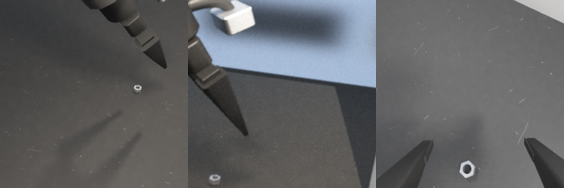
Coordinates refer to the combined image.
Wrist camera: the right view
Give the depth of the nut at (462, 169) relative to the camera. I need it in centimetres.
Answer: The camera is 23.9 cm from the nut at (462, 169).
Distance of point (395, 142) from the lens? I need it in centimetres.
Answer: 27.6 cm.
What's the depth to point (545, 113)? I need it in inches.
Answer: The camera is 9.8 in from point (545, 113).
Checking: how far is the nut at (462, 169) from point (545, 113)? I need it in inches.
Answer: My estimate is 4.8 in.
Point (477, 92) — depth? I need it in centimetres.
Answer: Maybe 27.9 cm.
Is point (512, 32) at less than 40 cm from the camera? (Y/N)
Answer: Y.
